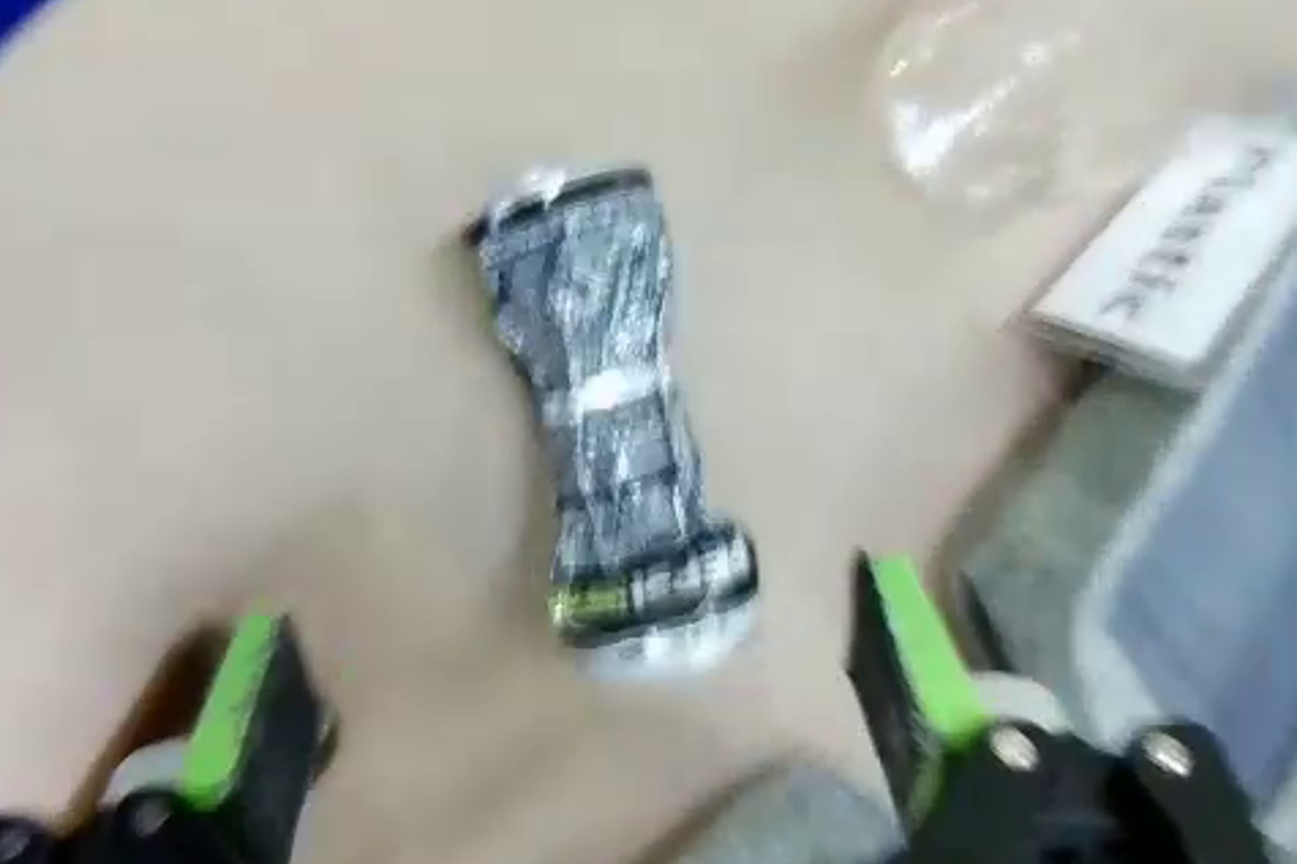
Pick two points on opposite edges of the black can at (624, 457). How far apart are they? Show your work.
Physical span ≈ 12.8 cm
Edge pixels: (559, 171), (671, 665)
Span in pixels = √((671 - 559)² + (665 - 171)²) = 507 px
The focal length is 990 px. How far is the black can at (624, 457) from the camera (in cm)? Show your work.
Depth = focal length · physical span / span in pixels = 990 · 12.8 / 507 = 25.0 cm
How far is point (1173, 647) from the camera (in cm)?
30.0
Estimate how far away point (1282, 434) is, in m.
0.314
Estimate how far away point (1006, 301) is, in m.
0.313
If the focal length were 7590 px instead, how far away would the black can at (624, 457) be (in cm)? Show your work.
Depth = focal length · physical span / span in pixels = 7590 · 12.8 / 507 = 191.6 cm
